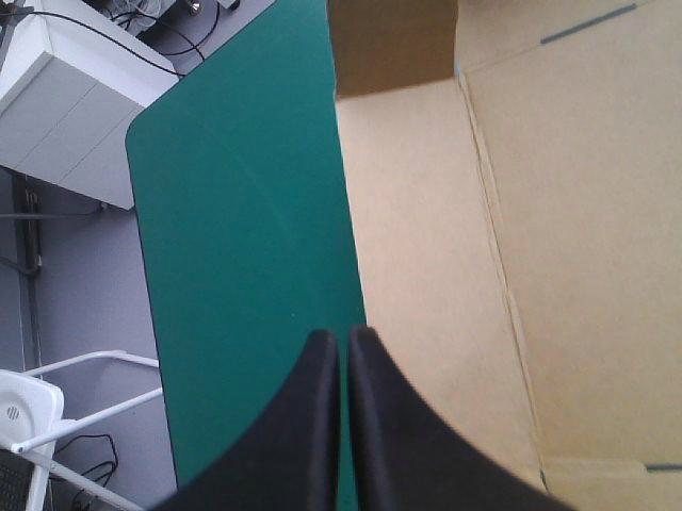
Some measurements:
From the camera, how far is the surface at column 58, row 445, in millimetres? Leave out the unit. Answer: 1704
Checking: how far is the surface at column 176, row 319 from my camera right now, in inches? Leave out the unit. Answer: 22
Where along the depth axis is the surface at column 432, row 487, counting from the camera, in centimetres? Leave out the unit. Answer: 6
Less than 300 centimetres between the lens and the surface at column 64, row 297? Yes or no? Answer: yes
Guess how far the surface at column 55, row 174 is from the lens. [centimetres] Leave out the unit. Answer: 155
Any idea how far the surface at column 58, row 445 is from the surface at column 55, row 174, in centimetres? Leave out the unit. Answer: 87
